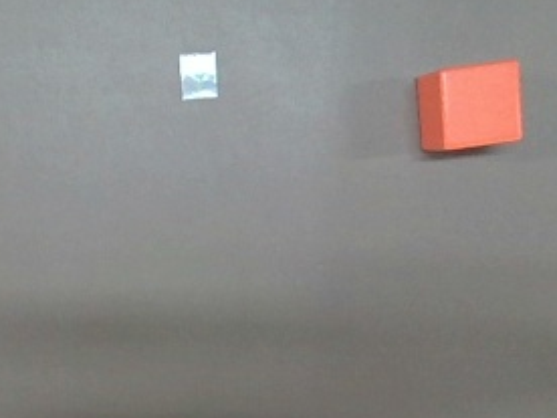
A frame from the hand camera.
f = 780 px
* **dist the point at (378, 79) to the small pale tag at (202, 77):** 11.8 centimeters
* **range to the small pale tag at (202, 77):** 54.0 centimeters
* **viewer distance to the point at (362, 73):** 55.3 centimeters
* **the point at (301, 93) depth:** 54.9 centimeters
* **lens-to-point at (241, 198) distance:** 54.8 centimeters
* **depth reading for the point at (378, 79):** 55.5 centimeters
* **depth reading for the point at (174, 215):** 54.3 centimeters
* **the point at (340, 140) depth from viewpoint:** 55.4 centimeters
